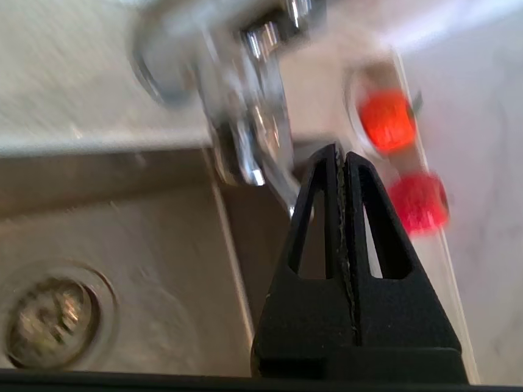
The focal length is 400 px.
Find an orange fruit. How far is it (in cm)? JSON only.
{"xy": [388, 121], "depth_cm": 47.8}
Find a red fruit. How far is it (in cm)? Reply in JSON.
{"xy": [418, 202], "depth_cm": 47.0}
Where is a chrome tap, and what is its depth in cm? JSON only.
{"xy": [249, 112], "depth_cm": 22.1}
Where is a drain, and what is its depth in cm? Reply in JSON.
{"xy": [50, 321], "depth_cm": 37.1}
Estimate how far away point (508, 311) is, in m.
0.510
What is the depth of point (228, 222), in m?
0.581
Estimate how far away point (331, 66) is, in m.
0.473
